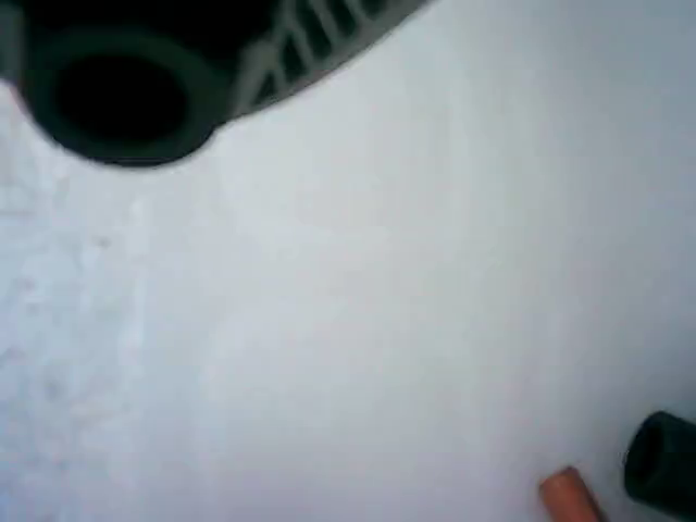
- What's the z-distance of point <56, 182> from the camera?
- 0.224 metres
- dist point <628, 209> to point <338, 189>?
- 0.129 metres
- Judge whether point <426, 152> lies more than 0.098 metres away from the camera. (yes/no)
- yes
